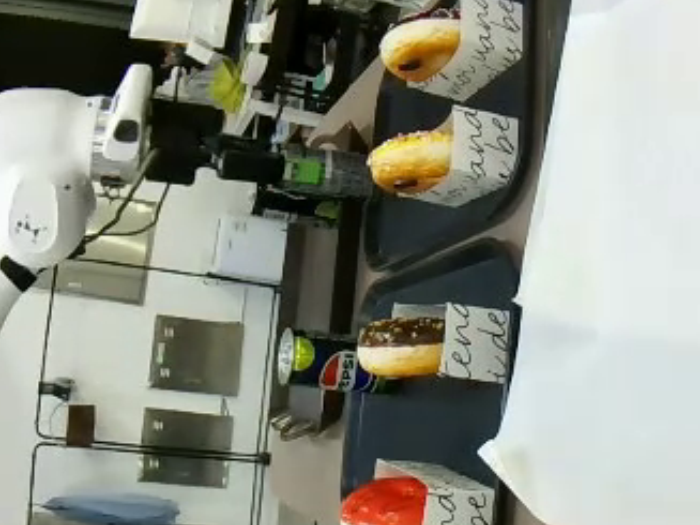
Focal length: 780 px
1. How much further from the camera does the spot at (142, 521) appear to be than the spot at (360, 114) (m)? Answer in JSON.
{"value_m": 2.40}
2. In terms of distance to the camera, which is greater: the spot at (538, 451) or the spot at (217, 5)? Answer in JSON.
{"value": "spot at (217, 5)"}
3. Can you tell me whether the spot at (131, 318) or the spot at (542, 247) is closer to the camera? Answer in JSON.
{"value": "spot at (542, 247)"}
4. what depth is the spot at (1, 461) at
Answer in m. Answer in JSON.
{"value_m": 3.24}
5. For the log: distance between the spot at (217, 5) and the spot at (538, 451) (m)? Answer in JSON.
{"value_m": 2.18}
